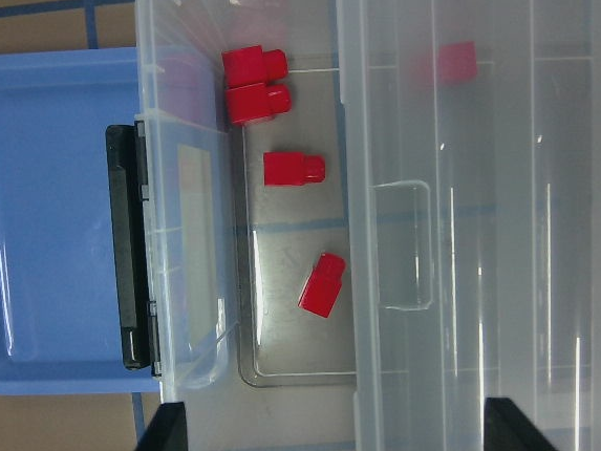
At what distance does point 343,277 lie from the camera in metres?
0.49

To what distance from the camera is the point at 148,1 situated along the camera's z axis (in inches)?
12.24

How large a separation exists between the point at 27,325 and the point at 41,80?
251 mm

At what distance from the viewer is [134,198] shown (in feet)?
1.14

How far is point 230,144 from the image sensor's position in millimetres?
481

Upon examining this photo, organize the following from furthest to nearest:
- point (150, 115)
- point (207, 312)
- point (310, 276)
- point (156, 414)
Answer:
point (310, 276)
point (207, 312)
point (150, 115)
point (156, 414)

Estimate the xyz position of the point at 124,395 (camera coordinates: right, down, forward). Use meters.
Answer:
(-0.186, 0.180, 0.506)

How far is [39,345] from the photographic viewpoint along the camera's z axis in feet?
1.65

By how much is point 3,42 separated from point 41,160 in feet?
0.40

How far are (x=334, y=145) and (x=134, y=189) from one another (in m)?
0.21

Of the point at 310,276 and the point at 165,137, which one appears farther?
the point at 310,276

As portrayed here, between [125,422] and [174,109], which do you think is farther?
[125,422]

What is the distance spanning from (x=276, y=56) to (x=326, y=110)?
71 mm

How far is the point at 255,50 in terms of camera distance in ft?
1.45

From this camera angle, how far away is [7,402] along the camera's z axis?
509 millimetres

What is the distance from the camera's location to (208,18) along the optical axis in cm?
39.4

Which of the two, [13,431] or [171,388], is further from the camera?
[13,431]

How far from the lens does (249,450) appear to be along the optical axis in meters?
0.51

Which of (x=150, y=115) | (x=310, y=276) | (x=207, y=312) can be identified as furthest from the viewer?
(x=310, y=276)

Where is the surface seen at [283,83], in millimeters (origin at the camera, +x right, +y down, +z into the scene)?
(-16, -138, 475)

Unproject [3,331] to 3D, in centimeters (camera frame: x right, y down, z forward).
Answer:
(-31.1, 11.1, 50.2)

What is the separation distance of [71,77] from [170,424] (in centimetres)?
44.1

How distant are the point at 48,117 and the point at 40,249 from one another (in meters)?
0.13
